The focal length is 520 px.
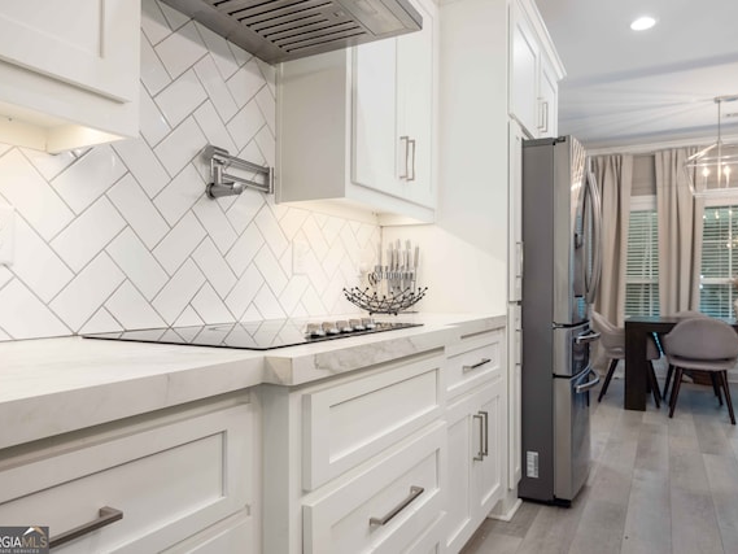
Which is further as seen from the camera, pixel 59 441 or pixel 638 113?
pixel 638 113

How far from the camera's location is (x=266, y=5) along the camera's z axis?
4.59ft

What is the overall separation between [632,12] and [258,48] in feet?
7.98

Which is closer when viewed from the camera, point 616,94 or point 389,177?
point 389,177

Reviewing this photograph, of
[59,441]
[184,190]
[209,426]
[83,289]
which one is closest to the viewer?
[59,441]

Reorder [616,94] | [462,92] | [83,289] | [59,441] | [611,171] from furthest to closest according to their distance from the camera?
[611,171], [616,94], [462,92], [83,289], [59,441]

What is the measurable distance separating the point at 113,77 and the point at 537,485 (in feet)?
7.68

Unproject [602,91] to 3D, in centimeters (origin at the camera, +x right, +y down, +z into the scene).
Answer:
(194, -154, 429)

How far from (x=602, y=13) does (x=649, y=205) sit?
335cm

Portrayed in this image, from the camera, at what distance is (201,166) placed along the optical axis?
61.5 inches

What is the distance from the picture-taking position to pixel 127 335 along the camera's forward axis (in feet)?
4.11

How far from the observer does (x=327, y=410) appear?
1.03m

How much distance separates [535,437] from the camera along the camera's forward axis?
242 cm

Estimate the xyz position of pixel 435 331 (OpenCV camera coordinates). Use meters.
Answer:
(0.19, 0.15, 1.47)

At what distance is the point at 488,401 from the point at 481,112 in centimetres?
126

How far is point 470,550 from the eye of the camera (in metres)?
1.99

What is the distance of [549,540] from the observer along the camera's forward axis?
81.2 inches

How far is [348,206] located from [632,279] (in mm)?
4865

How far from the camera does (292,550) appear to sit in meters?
0.93

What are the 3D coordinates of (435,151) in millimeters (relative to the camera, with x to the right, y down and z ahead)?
(299, -567, 2345)

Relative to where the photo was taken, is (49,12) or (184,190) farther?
(184,190)

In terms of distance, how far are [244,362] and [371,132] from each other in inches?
45.4

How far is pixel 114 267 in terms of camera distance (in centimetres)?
133
